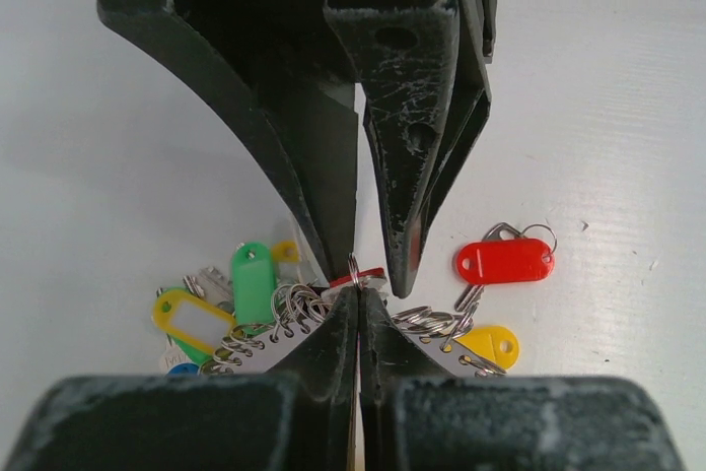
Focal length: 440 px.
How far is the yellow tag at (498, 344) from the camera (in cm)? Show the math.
Actual size ≈ 2.5 cm
Edge pixels: (473, 329), (518, 356)
Apparent size = √((518 - 473)² + (356 - 329)²) = 52 px
Depth = focal length × actual size / apparent size = 440 × 2.5 / 52 = 21.2 cm
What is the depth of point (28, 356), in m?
0.233
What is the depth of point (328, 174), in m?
0.149
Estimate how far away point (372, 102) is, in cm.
9.5
